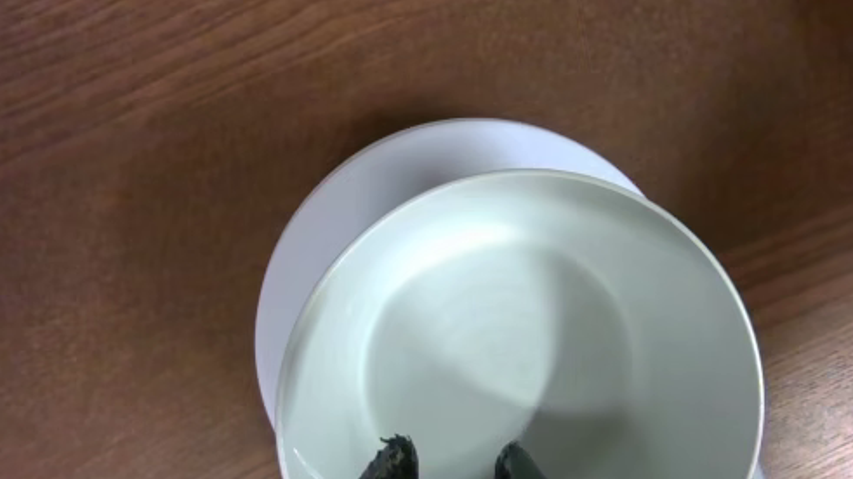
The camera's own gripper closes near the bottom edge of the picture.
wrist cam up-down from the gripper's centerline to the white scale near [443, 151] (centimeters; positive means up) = 2.9
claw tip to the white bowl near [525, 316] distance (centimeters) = 9.1
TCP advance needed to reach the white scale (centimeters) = 10.6
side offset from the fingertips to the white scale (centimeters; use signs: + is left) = 0.6
